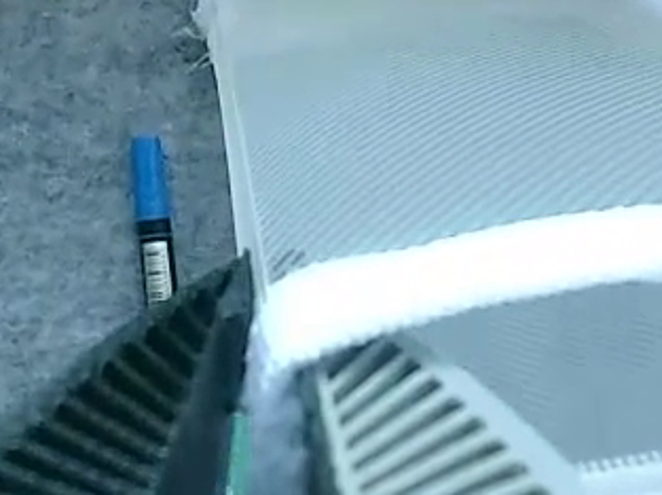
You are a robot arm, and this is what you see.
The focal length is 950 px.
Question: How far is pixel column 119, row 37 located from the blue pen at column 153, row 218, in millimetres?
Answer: roughly 58 millimetres

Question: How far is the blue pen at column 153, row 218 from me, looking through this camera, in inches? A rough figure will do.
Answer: roughly 11 inches

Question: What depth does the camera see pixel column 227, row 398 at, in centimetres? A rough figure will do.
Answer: roughly 12 centimetres

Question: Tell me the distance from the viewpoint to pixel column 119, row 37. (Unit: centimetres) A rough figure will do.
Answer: roughly 29 centimetres

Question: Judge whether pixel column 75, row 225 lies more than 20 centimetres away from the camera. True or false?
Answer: true

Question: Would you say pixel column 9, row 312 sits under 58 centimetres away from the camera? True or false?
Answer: true

